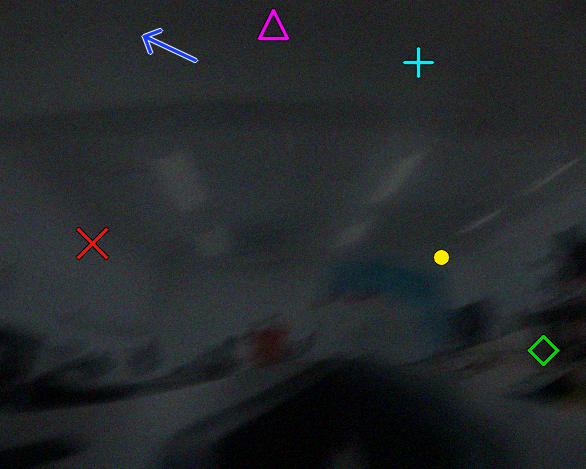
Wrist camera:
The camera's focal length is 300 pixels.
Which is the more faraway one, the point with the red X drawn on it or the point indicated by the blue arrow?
The point with the red X drawn on it

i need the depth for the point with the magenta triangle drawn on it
1.59 m

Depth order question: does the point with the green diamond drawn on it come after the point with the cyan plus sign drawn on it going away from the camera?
No

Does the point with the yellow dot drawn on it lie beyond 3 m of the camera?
Yes

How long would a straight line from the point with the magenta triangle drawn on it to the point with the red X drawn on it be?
4.66 m

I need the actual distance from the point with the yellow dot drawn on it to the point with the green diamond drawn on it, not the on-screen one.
6.25 m

